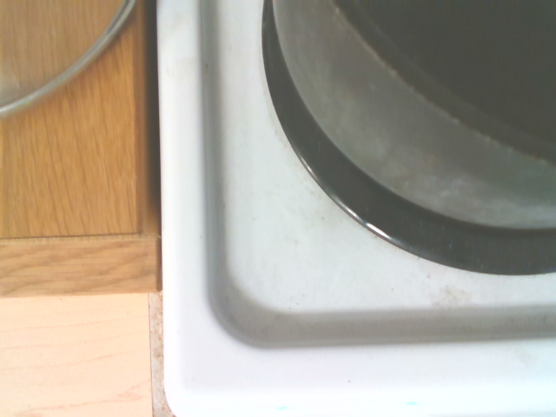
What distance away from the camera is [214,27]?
0.20m

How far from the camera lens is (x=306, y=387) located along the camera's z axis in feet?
0.61

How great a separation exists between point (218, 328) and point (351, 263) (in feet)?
0.18

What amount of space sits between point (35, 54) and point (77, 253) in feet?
0.25

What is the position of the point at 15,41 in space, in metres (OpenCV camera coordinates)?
(-0.100, -0.062, 0.201)

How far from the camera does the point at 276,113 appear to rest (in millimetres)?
198

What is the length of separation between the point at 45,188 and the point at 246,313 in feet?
0.29

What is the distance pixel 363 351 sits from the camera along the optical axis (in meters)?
0.19

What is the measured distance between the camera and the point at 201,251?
195 mm

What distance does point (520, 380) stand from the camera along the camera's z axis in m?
0.18

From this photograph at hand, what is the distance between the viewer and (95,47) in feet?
0.65

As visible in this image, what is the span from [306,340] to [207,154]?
8.0 centimetres

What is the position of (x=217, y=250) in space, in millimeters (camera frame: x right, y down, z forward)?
(-23, 18, 200)

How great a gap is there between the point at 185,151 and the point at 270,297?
0.06m

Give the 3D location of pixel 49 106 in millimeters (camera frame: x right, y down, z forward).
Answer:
(-87, -37, 201)

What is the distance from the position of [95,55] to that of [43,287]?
90 mm

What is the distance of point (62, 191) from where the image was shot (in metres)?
0.20

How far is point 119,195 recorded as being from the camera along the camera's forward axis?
20.0cm
